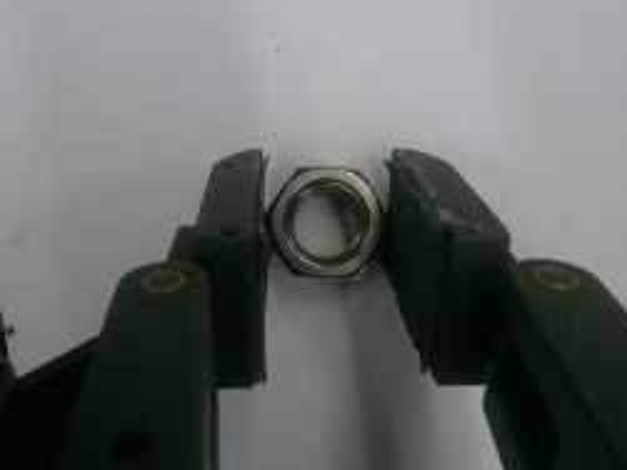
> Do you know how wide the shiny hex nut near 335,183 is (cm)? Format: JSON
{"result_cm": 1.8}
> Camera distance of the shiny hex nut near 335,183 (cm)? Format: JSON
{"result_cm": 8.9}
